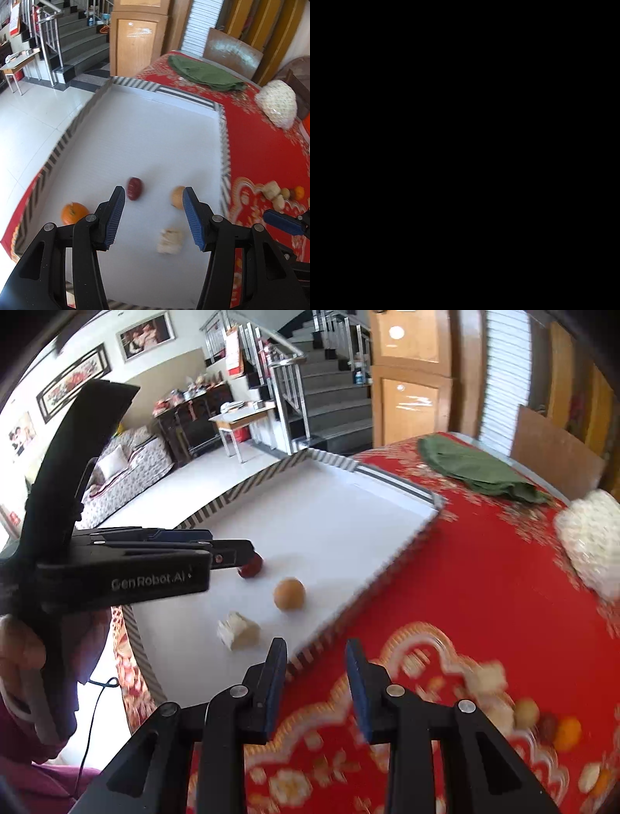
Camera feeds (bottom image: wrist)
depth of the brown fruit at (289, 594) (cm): 19.1
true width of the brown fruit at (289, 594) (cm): 2.6
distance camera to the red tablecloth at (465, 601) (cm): 18.8
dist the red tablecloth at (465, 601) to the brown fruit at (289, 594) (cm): 16.1
